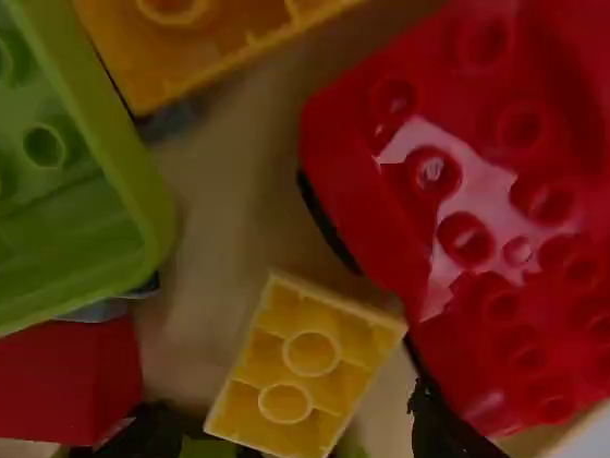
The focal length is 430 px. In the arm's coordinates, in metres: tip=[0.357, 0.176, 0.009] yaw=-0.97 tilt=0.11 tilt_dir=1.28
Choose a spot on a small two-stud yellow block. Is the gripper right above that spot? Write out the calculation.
Small two-stud yellow block: pixel (301, 372)
Where the gripper would land: (296, 418)
Error right in the image: about 0.001 m
Error up in the image: about 0.014 m
Image right, in the arm's axes = (cos(yaw), sin(yaw)) = (cos(-0.97), sin(-0.97)) = (0.565, -0.825)
Image up, in the arm's axes = (-sin(yaw), cos(yaw)) = (0.825, 0.565)
Move = error right * image right + error up * image up = 0.001 * (0.565, -0.825) + 0.014 * (0.825, 0.565) = (0.012, 0.007) m
New position = tip + move = (0.357, 0.176) + (0.012, 0.007) = (0.369, 0.183) m
Distance to move = sqrt(0.012^2 + 0.007^2) = 0.014 m
Lined up (within 0.02 m)? 0.014 < 0.02, so yes
